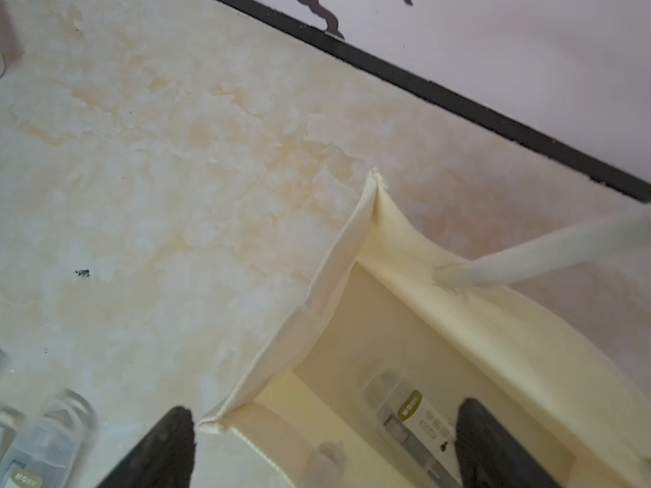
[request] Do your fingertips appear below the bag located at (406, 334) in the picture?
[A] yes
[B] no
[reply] [A] yes
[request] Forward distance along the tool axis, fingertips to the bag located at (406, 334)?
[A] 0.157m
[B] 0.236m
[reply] [A] 0.157m
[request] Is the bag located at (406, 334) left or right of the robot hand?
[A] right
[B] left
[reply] [A] right
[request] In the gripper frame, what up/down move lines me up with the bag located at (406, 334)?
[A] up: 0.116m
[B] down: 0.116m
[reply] [B] down: 0.116m
